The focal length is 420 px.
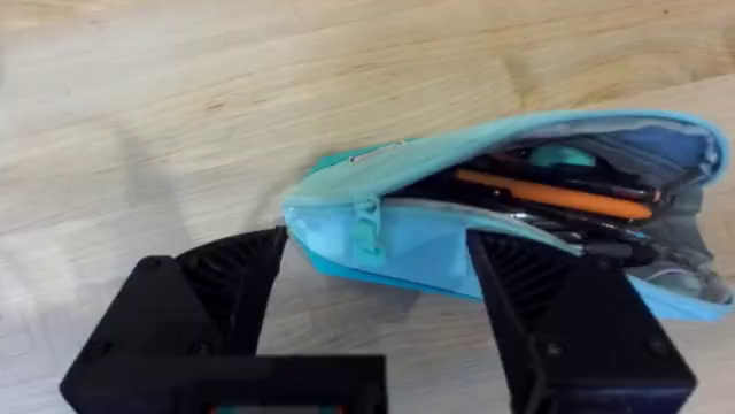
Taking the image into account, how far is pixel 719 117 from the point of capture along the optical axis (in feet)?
0.927

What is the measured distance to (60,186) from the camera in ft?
0.931

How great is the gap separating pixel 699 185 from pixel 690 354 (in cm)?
12.3

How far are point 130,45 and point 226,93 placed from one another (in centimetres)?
7.6

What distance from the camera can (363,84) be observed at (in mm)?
285

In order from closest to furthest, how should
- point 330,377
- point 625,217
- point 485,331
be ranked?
point 330,377 < point 625,217 < point 485,331

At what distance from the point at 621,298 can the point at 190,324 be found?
12.3 centimetres

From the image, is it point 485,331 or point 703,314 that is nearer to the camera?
point 703,314

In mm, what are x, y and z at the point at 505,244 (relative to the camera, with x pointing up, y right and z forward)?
(-17, 52, 163)

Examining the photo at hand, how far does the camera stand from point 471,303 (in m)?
0.275

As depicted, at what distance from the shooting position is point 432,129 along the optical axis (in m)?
0.283

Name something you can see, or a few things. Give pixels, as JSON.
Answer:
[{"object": "unzipped bag", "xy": [461, 235]}]

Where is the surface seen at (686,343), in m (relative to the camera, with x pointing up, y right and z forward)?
(-0.094, 0.205, 0.275)

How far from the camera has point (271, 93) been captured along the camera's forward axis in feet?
0.937

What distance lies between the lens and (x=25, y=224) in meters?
0.283

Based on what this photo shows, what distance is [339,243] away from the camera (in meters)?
0.230

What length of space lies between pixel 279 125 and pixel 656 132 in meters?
0.219

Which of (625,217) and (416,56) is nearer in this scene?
(625,217)
